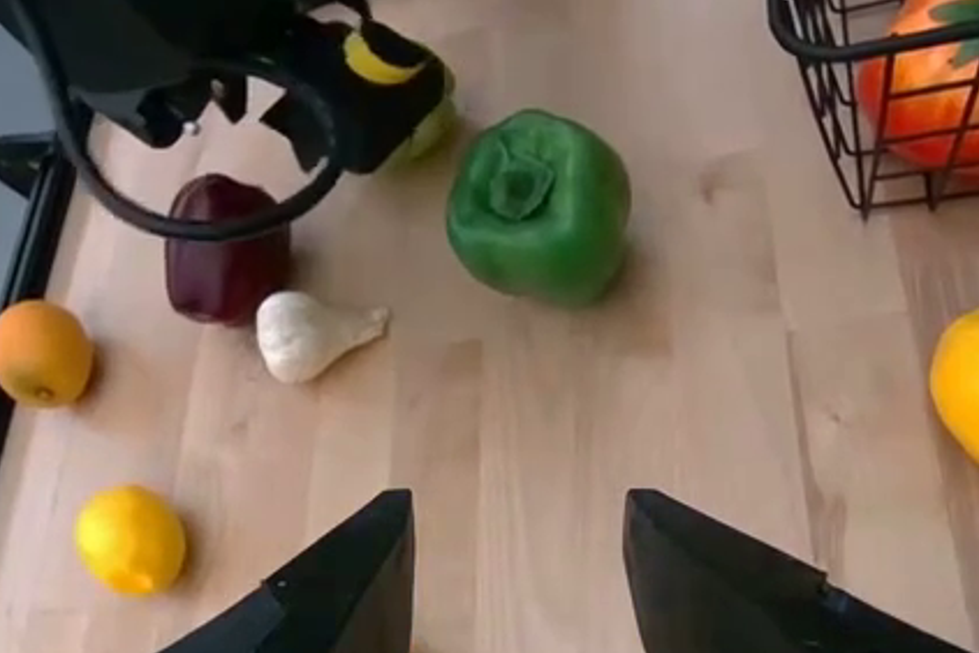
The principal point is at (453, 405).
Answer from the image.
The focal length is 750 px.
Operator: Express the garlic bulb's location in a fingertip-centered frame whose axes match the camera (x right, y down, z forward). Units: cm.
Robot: (-8.3, -5.7, 27.7)
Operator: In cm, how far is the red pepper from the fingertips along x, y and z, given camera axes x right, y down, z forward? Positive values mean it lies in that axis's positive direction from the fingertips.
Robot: (-13.6, -9.1, 30.2)
